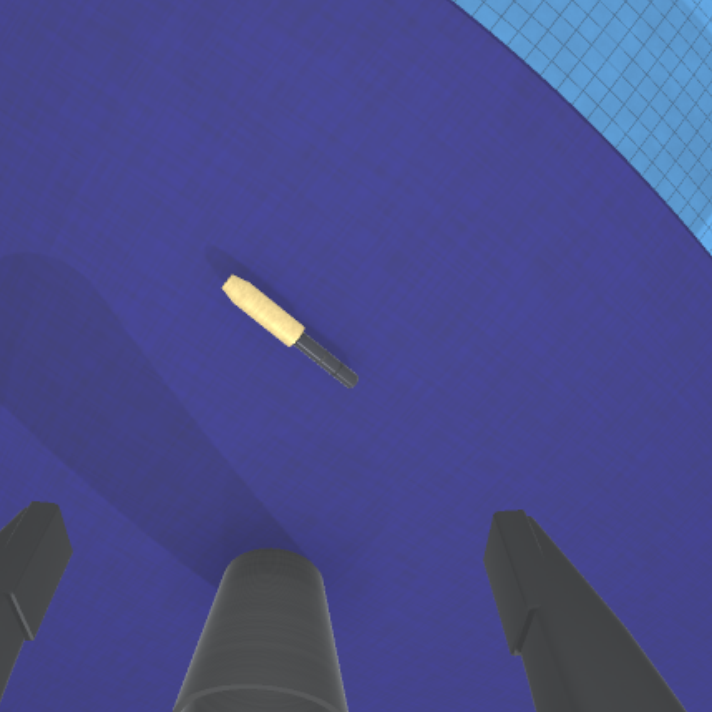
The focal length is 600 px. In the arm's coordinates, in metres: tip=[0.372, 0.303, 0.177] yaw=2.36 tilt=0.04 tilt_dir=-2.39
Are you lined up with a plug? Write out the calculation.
Plug: at (284, 327)
Going straight down, the gripper lands at: (292, 340)
Gap right in the image ≈ -0.003 m
Gap up in the image ≈ 0.008 m
Image right, in the arm's axes = (cos(yaw), sin(yaw)) = (cos(2.36), sin(2.36)) = (-0.710, 0.704)
Image up, in the arm's axes = (-sin(yaw), cos(yaw)) = (-0.704, -0.710)
Move = gap right × image right + gap up × image up = -0.003 × (-0.710, 0.704) + 0.008 × (-0.704, -0.710) = (-0.004, -0.008) m
Goal = tip + move = (0.372, 0.303) + (-0.004, -0.008) = (0.368, 0.295) m
Length of the move = √((-0.004)² + (-0.008)²) = 0.009 m
Lined up (within 0.02 m)? 0.009 < 0.02, so yes
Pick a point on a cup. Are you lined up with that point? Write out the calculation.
Cup: at (266, 651)
Going straight down, the gripper lands at: (292, 340)
Gap right in the image ≈ -0.010 m
Gap up in the image ≈ -0.098 m
Image right, in the arm's axes = (cos(yaw), sin(yaw)) = (cos(2.36), sin(2.36)) = (-0.710, 0.704)
Image up, in the arm's axes = (-sin(yaw), cos(yaw)) = (-0.704, -0.710)
Move = gap right × image right + gap up × image up = -0.010 × (-0.710, 0.704) + (-0.098) × (-0.704, -0.710) = (0.076, 0.063) m
Goal = tip + move = (0.372, 0.303) + (0.076, 0.063) = (0.448, 0.366) m
Length of the move = √(0.076² + 0.063²) = 0.099 m
Lined up (within 0.02 m)? 0.099 ≥ 0.02, so no
